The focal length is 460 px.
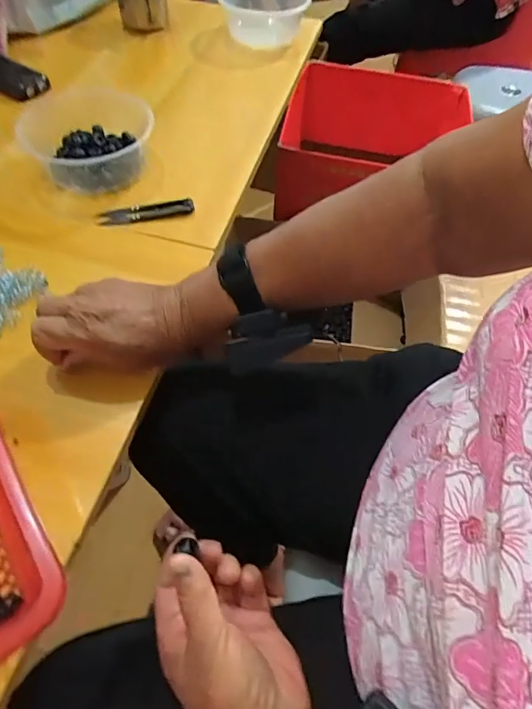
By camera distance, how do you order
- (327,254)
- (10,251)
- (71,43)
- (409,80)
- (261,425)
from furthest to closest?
(409,80) → (71,43) → (10,251) → (261,425) → (327,254)

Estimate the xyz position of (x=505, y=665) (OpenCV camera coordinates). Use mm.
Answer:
(82, 106, 155)

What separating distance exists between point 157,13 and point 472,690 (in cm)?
87.6

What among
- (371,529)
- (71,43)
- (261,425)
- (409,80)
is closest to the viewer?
(371,529)

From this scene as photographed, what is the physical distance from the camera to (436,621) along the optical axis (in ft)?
0.71

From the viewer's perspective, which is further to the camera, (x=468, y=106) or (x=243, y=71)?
(x=468, y=106)

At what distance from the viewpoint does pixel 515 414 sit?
18.7cm

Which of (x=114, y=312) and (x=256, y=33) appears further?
(x=256, y=33)

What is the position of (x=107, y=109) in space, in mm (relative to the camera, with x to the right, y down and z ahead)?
(-191, -295, 551)

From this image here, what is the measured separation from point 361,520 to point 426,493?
3.08 inches

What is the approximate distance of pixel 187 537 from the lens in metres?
0.30

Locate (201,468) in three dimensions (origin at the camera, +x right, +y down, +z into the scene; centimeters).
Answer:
(-5.7, 10.1, 40.6)

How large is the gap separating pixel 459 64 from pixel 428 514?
141.7 cm

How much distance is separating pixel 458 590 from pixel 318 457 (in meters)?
0.20

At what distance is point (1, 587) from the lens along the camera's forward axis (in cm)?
30.1

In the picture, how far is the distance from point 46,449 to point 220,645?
19.4cm

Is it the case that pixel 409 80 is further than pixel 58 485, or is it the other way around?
pixel 409 80

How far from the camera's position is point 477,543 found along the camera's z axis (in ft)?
0.67

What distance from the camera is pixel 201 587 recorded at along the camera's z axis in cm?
27.9

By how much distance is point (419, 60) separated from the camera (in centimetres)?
120.6

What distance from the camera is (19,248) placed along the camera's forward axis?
45.8cm

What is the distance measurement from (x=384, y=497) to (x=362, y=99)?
971mm

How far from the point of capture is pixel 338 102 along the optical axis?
101.7 cm
